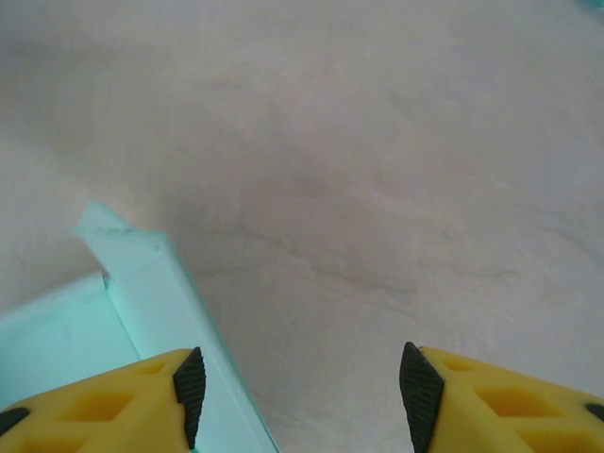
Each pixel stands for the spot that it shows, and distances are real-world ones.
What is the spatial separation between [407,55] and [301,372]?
27.3 centimetres

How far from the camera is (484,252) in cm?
31.8

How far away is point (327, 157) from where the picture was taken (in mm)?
296

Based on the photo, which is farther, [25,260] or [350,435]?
[350,435]

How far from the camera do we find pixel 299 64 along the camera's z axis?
293mm

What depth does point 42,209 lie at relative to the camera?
25.8cm

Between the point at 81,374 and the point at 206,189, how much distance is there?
0.518ft

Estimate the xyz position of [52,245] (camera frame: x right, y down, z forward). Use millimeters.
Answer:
(-172, 13, 258)

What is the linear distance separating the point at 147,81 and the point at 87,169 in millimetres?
78

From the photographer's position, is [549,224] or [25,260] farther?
[549,224]

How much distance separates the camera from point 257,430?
280 mm

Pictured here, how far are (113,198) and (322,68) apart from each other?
0.189 meters

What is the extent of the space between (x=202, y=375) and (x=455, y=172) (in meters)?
0.286

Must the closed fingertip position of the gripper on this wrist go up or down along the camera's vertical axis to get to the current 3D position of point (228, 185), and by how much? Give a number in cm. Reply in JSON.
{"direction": "up", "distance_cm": 6.7}

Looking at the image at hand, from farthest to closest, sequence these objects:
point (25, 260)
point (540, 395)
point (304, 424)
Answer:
1. point (304, 424)
2. point (25, 260)
3. point (540, 395)

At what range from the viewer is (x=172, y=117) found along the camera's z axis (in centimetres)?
27.5

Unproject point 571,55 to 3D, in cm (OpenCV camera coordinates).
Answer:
(25.3, -16.0, 34.0)

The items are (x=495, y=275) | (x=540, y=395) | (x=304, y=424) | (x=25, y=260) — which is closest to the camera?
(x=540, y=395)

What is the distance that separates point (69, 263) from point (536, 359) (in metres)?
0.389

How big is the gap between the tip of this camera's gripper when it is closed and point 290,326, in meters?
0.198

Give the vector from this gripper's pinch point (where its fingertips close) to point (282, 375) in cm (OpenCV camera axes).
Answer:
(-1.3, 7.8, 19.2)

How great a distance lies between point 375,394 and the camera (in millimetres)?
297

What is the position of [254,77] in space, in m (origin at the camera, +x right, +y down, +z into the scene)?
(-0.034, -0.116, 0.287)

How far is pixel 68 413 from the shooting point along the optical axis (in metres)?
0.064

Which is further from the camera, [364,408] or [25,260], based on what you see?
[364,408]

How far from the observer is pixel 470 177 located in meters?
0.318

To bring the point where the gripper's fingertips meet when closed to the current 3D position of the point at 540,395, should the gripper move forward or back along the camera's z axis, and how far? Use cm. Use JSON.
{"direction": "back", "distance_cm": 2.8}
